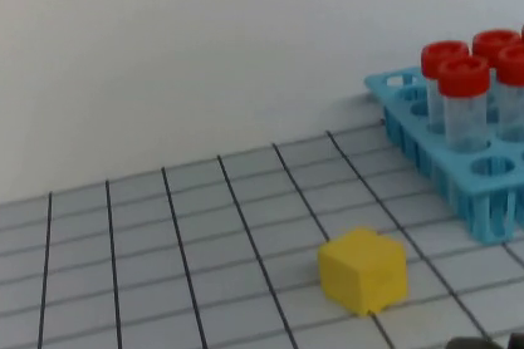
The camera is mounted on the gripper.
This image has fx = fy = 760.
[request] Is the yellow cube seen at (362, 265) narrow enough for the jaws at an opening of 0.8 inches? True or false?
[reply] false
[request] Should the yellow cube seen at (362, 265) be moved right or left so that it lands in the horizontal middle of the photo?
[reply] left
